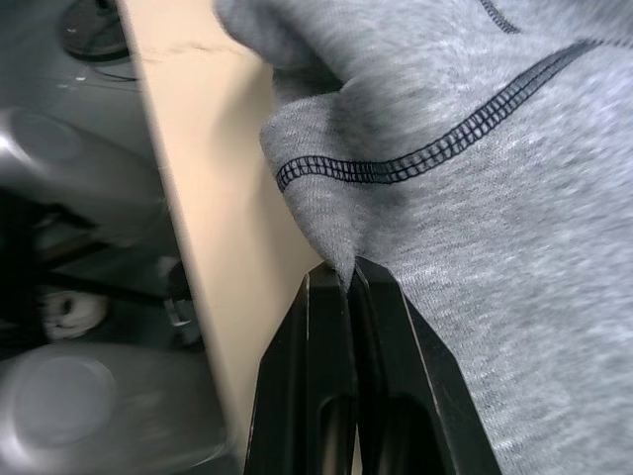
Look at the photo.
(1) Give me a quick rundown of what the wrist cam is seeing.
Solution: A black two-finger gripper is pinching the edge of a grey piece of fabric with dark stitching, over a light tan tabletop. Off the table edge on the left, the background is blurry, with rounded grey shapes and some dark items near the floor.
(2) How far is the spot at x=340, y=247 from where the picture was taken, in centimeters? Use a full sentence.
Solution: The distance from the camera to the spot at x=340, y=247 is 8.4 cm.
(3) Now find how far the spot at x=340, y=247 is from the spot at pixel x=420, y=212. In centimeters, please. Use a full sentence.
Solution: In the real scene, the spot at pixel x=420, y=212 and the spot at x=340, y=247 are separated by 2.4 cm, point to point.
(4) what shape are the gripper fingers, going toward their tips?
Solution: Long and tapered, narrowing at the tips
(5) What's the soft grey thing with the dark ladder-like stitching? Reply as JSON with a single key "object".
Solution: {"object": "grey fabric, likely a garment"}
